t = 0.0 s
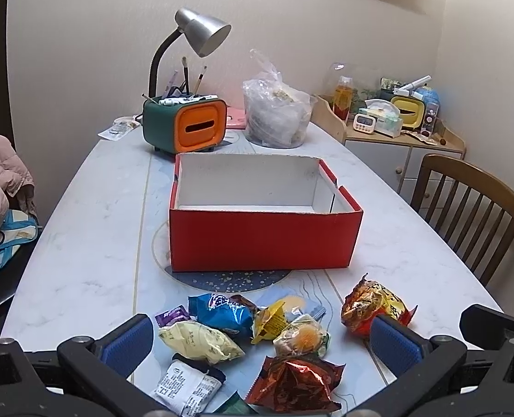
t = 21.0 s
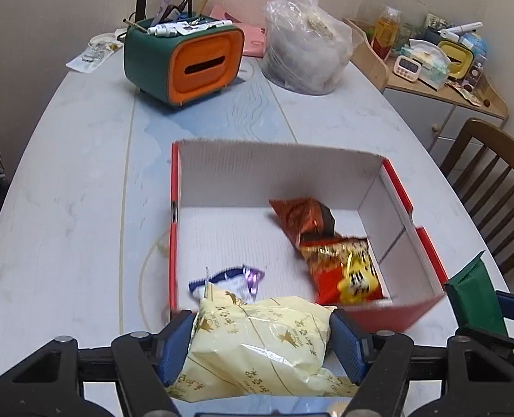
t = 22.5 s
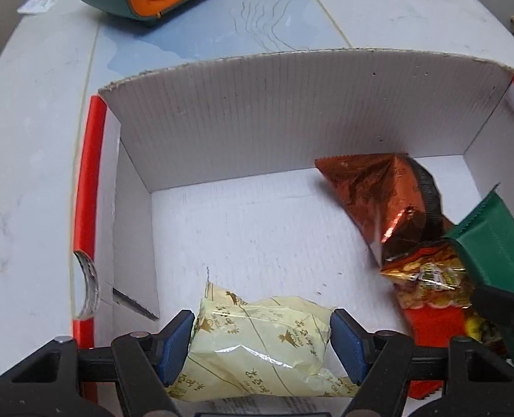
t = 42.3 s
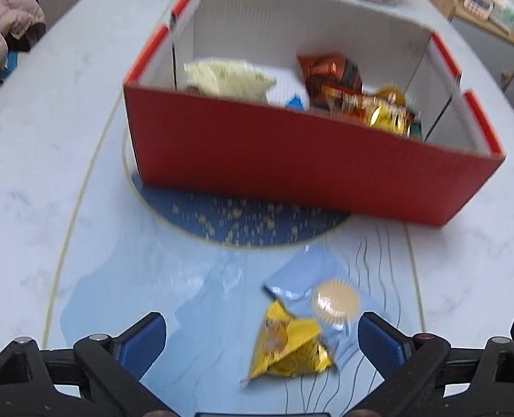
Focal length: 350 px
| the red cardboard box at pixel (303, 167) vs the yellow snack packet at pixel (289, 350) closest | The yellow snack packet. |
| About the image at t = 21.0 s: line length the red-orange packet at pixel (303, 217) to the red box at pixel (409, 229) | 13.0 cm. |
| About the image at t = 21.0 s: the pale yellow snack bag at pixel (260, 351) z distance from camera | 11.8 cm. |
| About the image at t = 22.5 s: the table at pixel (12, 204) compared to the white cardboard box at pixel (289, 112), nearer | The white cardboard box. |
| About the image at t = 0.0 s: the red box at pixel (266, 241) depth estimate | 48.8 cm. |
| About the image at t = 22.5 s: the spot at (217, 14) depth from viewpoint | 37.6 cm. |
